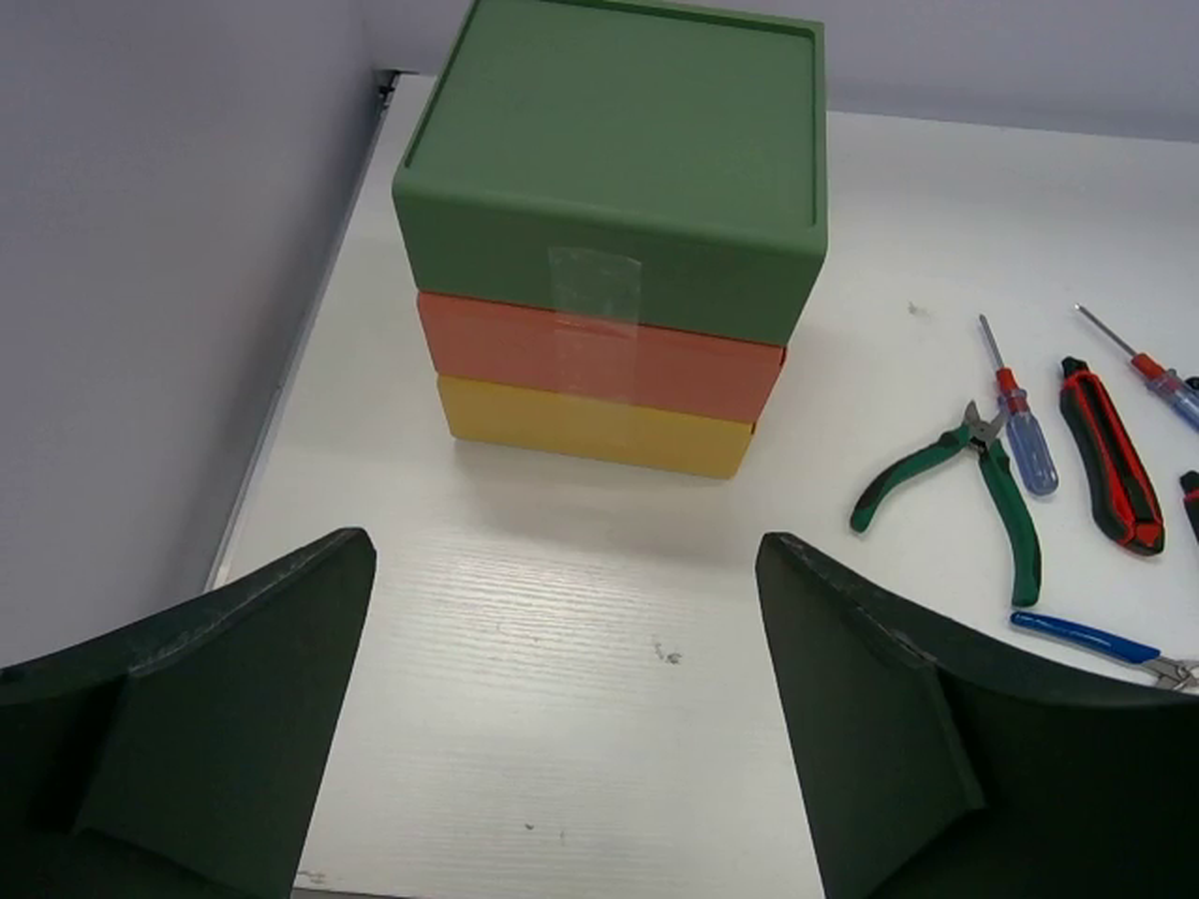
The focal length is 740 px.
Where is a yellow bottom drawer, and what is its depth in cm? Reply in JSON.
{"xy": [493, 412], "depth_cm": 47.7}
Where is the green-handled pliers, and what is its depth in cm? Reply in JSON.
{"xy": [980, 435], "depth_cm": 51.9}
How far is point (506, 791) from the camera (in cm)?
40.5
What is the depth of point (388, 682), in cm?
43.4
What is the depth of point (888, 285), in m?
0.60
